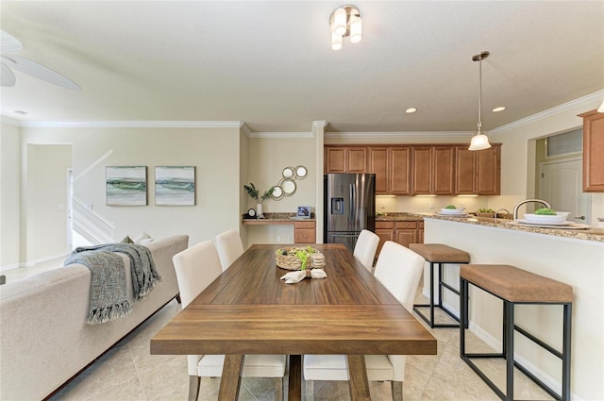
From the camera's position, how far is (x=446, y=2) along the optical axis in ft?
5.25

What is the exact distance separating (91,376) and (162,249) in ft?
3.35

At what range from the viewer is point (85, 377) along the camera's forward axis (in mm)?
1657

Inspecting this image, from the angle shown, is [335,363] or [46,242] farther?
[46,242]

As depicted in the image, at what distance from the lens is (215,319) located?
0.94 m

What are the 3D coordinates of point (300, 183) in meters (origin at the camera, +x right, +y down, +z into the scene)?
(-0.03, -0.35, 4.95)

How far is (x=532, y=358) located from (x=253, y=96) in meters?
3.65

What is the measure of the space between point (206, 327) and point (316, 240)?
339 centimetres

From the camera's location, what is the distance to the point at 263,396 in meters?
1.51

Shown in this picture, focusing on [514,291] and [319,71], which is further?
[319,71]

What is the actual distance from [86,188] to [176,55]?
11.7 ft

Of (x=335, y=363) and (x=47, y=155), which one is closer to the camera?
(x=335, y=363)

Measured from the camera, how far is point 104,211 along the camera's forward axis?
14.0ft

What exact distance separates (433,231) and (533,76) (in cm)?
198

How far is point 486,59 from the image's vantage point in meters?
2.27

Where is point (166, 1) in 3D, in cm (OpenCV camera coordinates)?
(-92, -135, 161)

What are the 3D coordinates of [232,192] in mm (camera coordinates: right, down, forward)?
(-1253, -136, 4293)

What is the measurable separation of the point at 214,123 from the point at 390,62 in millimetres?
3047

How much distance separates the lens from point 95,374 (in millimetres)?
1693

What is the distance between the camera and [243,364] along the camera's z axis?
1144 millimetres

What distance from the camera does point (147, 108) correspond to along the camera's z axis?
358 cm

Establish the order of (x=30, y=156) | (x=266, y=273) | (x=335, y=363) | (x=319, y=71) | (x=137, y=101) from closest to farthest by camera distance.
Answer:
(x=335, y=363), (x=266, y=273), (x=319, y=71), (x=137, y=101), (x=30, y=156)

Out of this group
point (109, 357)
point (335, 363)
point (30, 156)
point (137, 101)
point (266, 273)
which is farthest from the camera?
point (30, 156)
